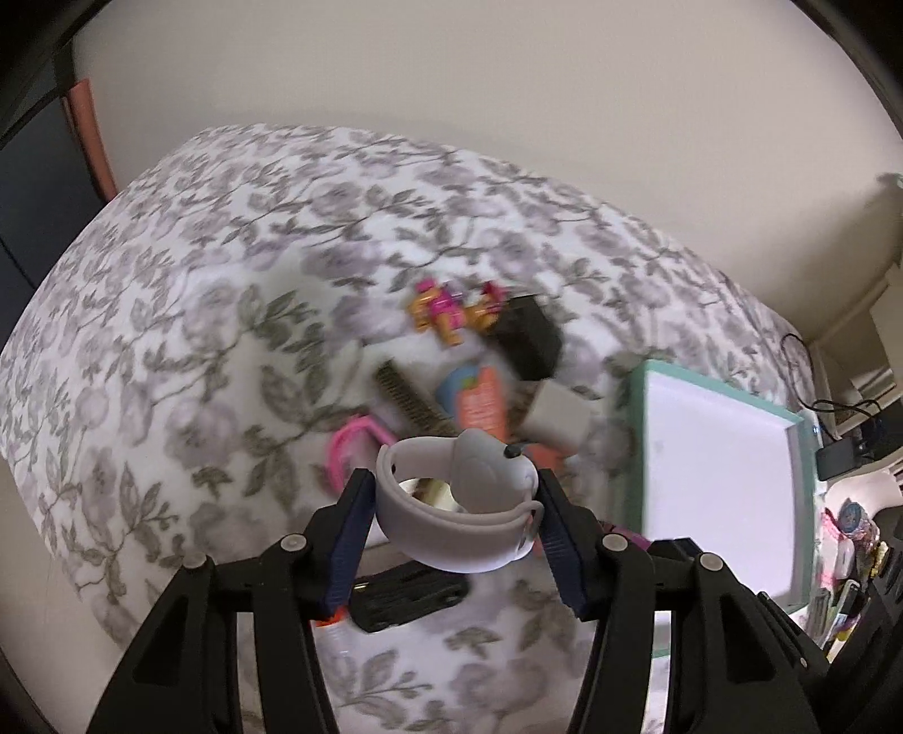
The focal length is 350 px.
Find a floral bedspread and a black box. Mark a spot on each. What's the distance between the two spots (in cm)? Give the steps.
Floral bedspread: pixel (187, 316), depth: about 24.4 cm
Black box: pixel (531, 336), depth: about 22.3 cm
Difference in the image plane: about 29.5 cm
Depth difference = 24.4 - 22.3 = 2.1 cm
Straight-line distance = sqrt(difference in the image plane^2 + depth difference^2) = sqrt(29.5^2 + 2.1^2) = 29.6 cm
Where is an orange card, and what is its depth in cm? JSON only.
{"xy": [480, 403], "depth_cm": 22.3}
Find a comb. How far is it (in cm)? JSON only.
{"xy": [410, 398], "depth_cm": 21.7}
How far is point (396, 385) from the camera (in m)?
0.224
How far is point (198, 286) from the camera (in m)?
0.259
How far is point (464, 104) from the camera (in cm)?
36.1
